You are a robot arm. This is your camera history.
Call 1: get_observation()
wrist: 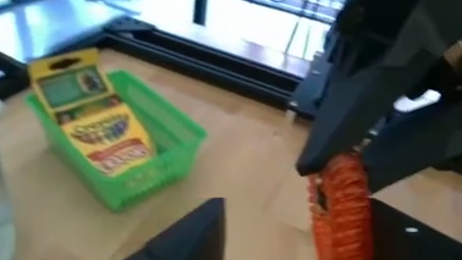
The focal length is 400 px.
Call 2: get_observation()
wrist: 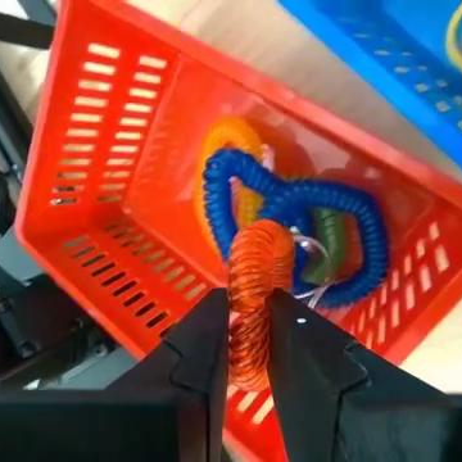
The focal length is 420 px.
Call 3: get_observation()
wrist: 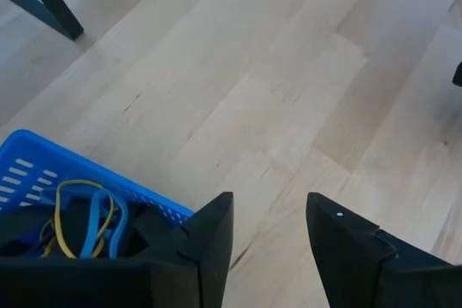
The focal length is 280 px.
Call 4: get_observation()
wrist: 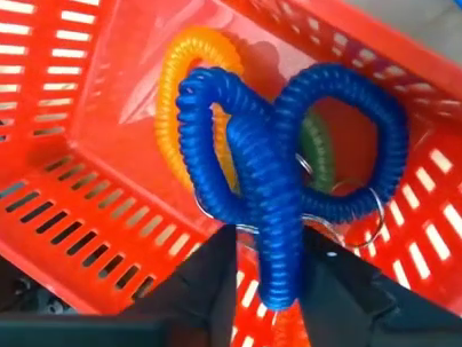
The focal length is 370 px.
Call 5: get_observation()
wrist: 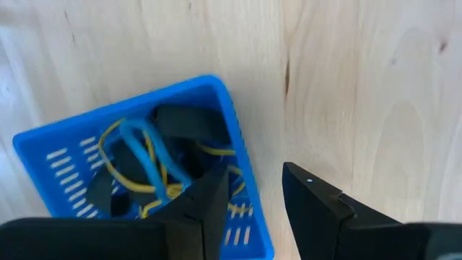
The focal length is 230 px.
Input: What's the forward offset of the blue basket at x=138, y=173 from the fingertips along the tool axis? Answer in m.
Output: 0.046m
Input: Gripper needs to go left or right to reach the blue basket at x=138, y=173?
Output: Left
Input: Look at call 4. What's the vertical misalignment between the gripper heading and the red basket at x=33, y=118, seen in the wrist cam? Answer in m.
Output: Up by 0.028m
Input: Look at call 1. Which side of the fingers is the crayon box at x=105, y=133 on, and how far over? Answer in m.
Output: Left by 0.159m
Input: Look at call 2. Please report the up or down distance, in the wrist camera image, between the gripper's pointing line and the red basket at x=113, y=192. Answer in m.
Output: Up by 0.003m
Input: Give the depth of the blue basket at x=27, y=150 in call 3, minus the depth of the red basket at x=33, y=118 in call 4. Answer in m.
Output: 0.049m
